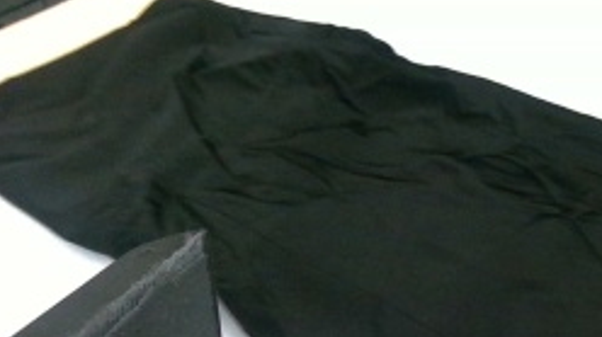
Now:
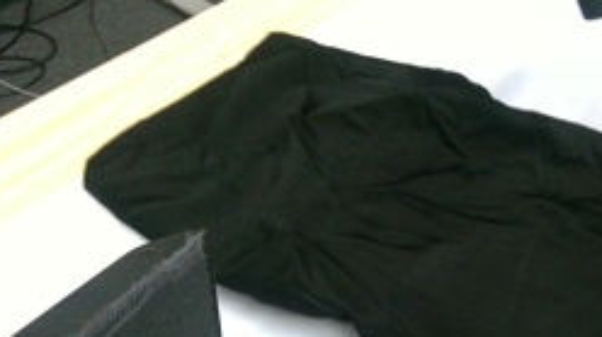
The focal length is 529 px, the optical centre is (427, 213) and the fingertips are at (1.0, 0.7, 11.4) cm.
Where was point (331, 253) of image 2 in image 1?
[193, 207]
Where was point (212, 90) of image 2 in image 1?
[95, 49]
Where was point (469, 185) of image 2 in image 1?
[362, 141]
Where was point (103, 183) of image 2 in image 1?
out of view
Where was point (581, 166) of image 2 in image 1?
[486, 121]
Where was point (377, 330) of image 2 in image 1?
[235, 286]
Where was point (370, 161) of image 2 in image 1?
[258, 117]
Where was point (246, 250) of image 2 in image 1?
[104, 207]
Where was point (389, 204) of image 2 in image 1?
[270, 160]
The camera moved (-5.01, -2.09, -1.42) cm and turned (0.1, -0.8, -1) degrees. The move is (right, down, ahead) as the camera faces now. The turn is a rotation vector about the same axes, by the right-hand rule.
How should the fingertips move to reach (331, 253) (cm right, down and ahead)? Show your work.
Match in image 1: (193, 207)
Lens distortion: small
With the camera's turn undone = (193, 207) rotated by (-0.1, 0.8, 1) degrees = (202, 204)
Parallax in x = 202 - 331 = -129 px
Pixels from centre = 202 - 427 = -225 px
Depth = (focal length * move right - pixels from centre * move ahead) / parallax = (529 * (-5.01) - (-225) * (-1.42)) / (-129) = (-2650.29 - 319.5) / (-129) = -2969.79 / (-129) = 23.0 cm
Right of the camera = (x - centre x) * depth / focal length = (331 - 427) * 23.0 / 529 = -4.2 cm
Down from the camera = (y - centre y) * depth / focal length = (253 - 213) * 23.0 / 529 = 1.7 cm
From the fingertips = (right, down, depth) - fingertips = (-4.2, 1.7, 23.0) - (1.0, 0.7, 11.4) = (-5.2, 1.0, 11.6) cm
Is that point where the fingertips would close? no
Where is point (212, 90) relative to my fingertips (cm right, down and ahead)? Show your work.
Match in image 1: (95, 49)
Lens distortion: small
With the camera's turn undone = (95, 49) rotated by (-0.1, 0.8, 1) degrees = (108, 46)
Parallax in x = 108 - 212 = -104 px
Pixels from centre = 108 - 427 = -319 px
Depth = (focal length * move right - pixels from centre * move ahead) / parallax = (529 * (-5.01) - (-319) * (-1.42)) / (-104) = (-2650.29 - 452.98) / (-104) = -3103.27 / (-104) = 29.8 cm
Right of the camera = (x - centre x) * depth / focal length = (212 - 427) * 29.8 / 529 = -12.1 cm
Down from the camera = (y - centre y) * depth / focal length = (90 - 213) * 29.8 / 529 = -6.9 cm
From the fingertips = (right, down, depth) - fingertips = (-12.1, -6.9, 29.8) - (1.0, 0.7, 11.4) = (-13.1, -7.6, 18.4) cm
Is that point where the fingertips would close? no
